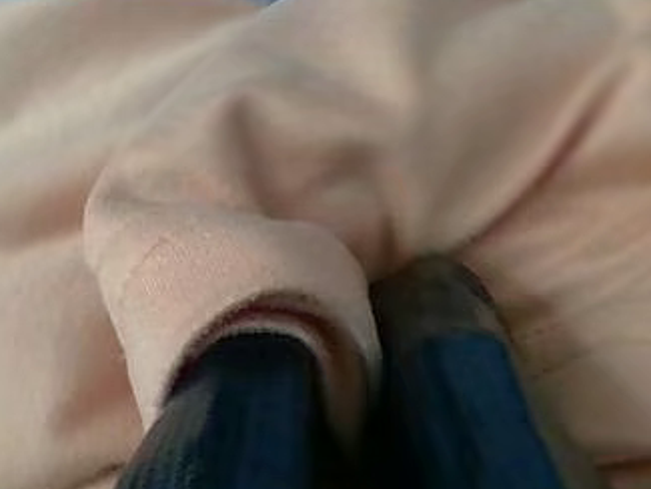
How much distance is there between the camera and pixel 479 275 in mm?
98

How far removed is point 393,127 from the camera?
3.85 inches

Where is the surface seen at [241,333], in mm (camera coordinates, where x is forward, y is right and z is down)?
(68, -7, 7)

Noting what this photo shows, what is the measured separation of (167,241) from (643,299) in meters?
0.051

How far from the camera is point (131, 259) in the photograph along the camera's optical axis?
7.6 centimetres

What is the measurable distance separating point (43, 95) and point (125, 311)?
58mm

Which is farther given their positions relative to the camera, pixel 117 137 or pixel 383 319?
pixel 117 137

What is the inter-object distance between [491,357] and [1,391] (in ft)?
0.183

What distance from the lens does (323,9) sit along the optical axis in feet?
0.377

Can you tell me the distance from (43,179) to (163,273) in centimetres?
4.0

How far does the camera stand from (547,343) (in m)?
0.093

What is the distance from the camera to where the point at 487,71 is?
104mm

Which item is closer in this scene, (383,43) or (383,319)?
(383,319)

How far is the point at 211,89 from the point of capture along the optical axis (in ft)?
0.323

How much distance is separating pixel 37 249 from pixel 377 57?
0.050 meters

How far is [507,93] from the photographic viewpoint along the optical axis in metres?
0.102

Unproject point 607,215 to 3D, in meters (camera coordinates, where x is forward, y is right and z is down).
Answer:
(0.096, 0.032, -0.003)

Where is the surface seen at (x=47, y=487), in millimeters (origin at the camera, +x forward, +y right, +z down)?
(89, -31, 27)

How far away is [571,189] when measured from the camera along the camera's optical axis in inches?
3.85

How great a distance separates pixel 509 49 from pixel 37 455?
7.6 centimetres
